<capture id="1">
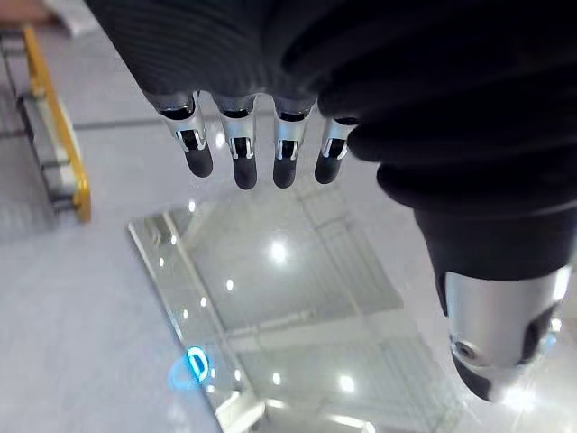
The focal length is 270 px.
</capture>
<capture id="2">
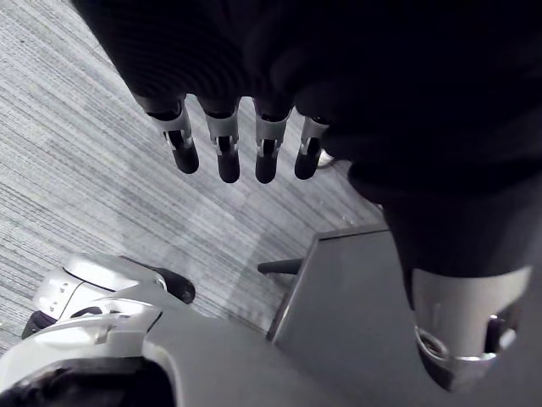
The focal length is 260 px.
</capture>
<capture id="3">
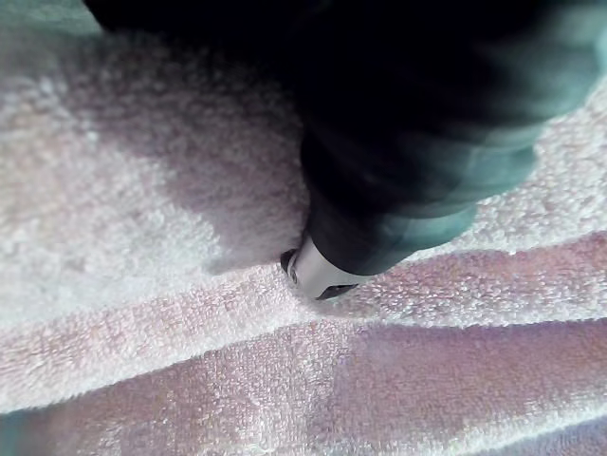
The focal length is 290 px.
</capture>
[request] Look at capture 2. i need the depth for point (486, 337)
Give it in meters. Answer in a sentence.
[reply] The image puts point (486, 337) at a depth of 0.064 m.
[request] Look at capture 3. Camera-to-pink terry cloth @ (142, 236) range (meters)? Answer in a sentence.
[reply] From where the picture was taken, the pink terry cloth @ (142, 236) is about 0.091 m away.
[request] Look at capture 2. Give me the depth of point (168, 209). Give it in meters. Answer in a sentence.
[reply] The depth of point (168, 209) is 0.551 m.
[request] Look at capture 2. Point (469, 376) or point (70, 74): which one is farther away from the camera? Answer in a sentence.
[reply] From the camera's viewpoint, the farther of point (469, 376) and point (70, 74) is point (70, 74).
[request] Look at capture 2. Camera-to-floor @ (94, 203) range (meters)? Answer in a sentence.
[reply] From where the picture was taken, the floor @ (94, 203) is about 0.488 m away.
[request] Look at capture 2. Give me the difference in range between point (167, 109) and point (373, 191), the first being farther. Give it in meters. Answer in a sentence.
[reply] With point (373, 191) set to zero depth, point (167, 109) sits at 0.045 m.
